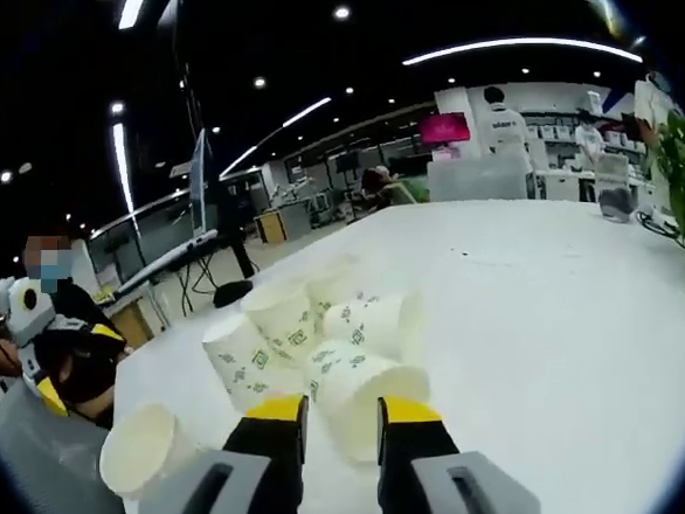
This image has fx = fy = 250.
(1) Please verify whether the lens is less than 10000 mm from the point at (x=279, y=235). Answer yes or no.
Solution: Yes.
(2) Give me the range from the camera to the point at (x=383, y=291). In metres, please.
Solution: 0.37 m.
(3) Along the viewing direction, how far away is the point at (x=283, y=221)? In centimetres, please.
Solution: 489 cm.
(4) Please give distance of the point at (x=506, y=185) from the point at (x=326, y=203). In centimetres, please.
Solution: 463 cm.
